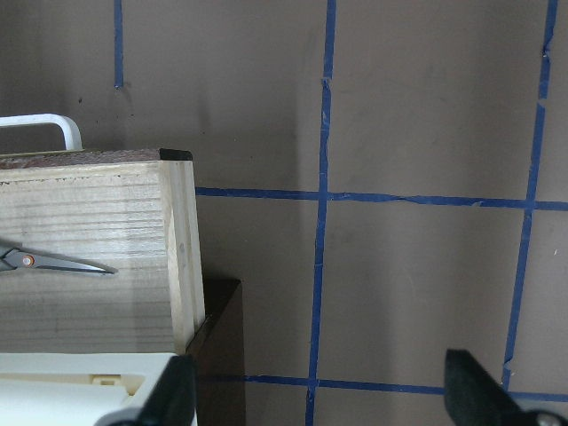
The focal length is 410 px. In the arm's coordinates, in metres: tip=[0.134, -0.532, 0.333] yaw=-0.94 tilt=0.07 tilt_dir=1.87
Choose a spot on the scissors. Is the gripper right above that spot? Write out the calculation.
Scissors: pixel (14, 257)
Spot straight below the gripper: (315, 235)
Offset right in the picture: about -0.288 m
Offset up in the picture: about 0.001 m
Picture right, in the arm's axes = (cos(yaw), sin(yaw)) = (cos(-0.94), sin(-0.94)) = (0.590, -0.808)
Picture up, in the arm's axes = (-sin(yaw), cos(yaw)) = (0.808, 0.590)
Move = offset right * picture right + offset up * picture up = -0.288 * (0.590, -0.808) + 0.001 * (0.808, 0.590) = (-0.169, 0.233) m
Target = tip + move = (0.134, -0.532) + (-0.169, 0.233) = (-0.035, -0.299) m
Length of the move = sqrt((-0.169)^2 + 0.233^2) = 0.288 m
Lined up (within 0.02 m)? 0.288 >= 0.02, so no
